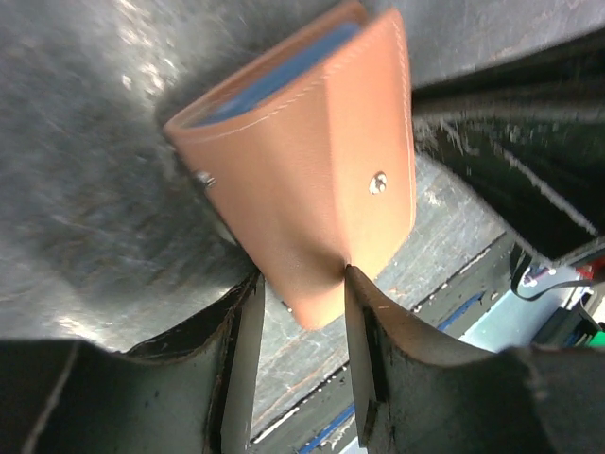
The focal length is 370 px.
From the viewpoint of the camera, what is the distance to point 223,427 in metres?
0.075

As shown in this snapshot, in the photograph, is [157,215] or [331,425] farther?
[331,425]

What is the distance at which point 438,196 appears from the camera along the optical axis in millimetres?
218

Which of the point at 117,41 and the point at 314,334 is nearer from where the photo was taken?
the point at 117,41

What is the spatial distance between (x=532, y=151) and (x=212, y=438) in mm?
122

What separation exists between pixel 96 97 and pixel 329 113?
2.37 inches

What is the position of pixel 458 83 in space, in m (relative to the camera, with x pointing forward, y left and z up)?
(0.137, -0.056, 0.054)

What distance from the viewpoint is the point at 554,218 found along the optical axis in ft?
0.415

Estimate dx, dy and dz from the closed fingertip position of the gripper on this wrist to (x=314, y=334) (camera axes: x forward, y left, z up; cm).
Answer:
(5.3, -0.5, -3.8)

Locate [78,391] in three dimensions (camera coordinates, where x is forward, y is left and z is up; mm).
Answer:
(34, 21, -15)

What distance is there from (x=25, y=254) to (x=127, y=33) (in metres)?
0.061

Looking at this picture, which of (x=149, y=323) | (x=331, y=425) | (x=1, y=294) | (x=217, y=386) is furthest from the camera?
(x=331, y=425)

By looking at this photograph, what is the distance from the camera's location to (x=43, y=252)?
0.315 feet

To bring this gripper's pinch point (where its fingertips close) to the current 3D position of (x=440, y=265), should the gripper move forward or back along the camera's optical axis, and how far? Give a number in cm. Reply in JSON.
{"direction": "forward", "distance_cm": 11.9}

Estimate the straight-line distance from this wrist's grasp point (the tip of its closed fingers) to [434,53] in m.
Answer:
0.109

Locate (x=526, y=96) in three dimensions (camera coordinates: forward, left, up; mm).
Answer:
(112, -67, 40)

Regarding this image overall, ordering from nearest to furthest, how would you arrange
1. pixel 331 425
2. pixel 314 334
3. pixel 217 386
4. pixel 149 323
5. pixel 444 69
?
pixel 217 386, pixel 149 323, pixel 444 69, pixel 314 334, pixel 331 425

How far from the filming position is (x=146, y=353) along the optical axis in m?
0.068

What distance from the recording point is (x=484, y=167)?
0.135 m

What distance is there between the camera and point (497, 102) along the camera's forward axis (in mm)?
117

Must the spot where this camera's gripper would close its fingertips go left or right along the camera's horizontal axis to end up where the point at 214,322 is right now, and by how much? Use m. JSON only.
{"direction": "left", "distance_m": 0.021}

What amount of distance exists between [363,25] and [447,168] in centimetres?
6.3

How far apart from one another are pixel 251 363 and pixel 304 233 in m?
0.045

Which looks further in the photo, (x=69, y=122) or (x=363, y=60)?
(x=363, y=60)

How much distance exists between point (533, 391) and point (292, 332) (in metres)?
0.164

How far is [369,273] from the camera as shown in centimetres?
16.7

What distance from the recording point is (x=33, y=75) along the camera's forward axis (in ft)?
0.257
